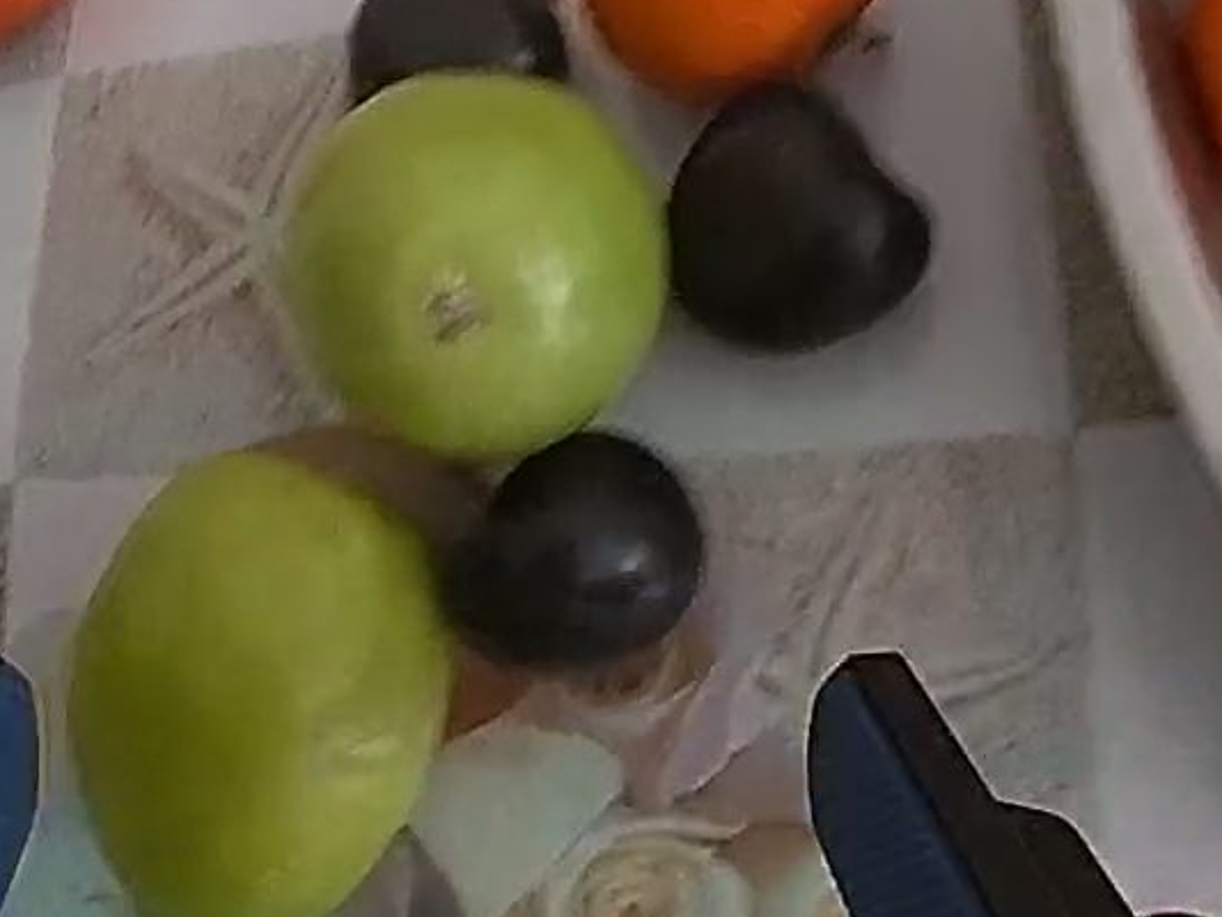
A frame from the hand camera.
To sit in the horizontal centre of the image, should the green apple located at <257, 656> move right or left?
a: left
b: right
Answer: b
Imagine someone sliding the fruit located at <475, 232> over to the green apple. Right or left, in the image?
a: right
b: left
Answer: b
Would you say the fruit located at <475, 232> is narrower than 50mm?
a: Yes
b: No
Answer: a
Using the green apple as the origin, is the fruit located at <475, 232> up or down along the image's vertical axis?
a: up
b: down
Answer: a
